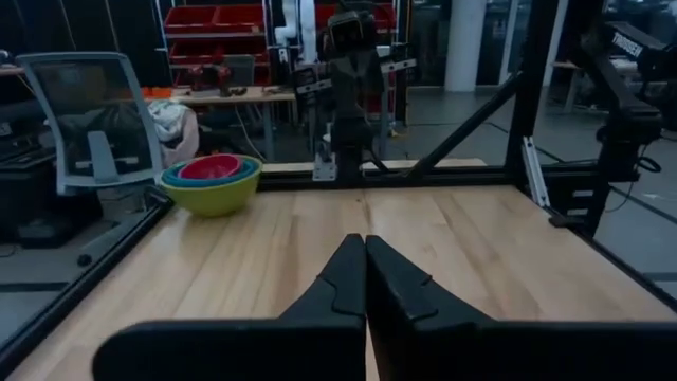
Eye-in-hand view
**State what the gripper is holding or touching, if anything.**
Nothing, it is empty.

**Tell me the distance from the camera to the magenta-red bowl at (212, 167). Use centimeters. Number only.**
68.8

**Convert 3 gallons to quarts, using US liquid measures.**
3 US gallons is equal to 12 quarts.

**Which has the larger distance to the camera, the spot at pixel (0, 183) or the spot at pixel (410, 258)?**
spot at pixel (0, 183)

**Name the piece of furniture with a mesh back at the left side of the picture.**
It is an office chair with a light grey frame.

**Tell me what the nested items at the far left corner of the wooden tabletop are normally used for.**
Holding or mixing food.

**Which one is more in the foreground, the spot at pixel (222, 119) or the olive-green outer bowl at (217, 196)?**
olive-green outer bowl at (217, 196)

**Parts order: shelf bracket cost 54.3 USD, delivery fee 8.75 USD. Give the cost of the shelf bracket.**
54.3 USD

